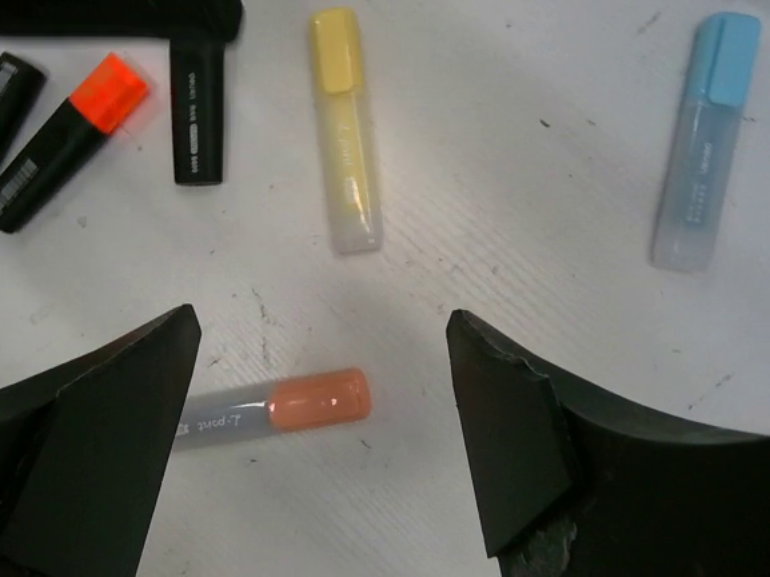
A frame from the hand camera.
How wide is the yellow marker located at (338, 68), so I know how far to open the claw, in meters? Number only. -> 0.024
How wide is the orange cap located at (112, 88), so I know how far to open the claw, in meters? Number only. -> 0.032
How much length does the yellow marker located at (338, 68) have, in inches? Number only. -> 4.5
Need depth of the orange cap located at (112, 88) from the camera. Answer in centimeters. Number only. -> 25.6
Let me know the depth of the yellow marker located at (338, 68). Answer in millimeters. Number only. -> 243
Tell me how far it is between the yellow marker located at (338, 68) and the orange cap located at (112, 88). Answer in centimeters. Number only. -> 11.2
